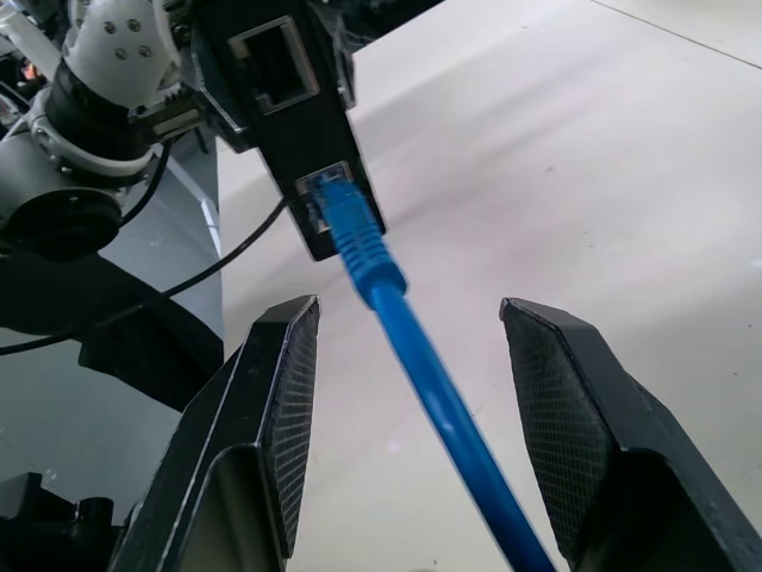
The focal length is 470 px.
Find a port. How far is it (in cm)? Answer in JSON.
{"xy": [270, 53], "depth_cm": 11.5}
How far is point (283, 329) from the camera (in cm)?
7.5
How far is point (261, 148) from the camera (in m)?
0.124
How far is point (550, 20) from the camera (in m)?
0.391
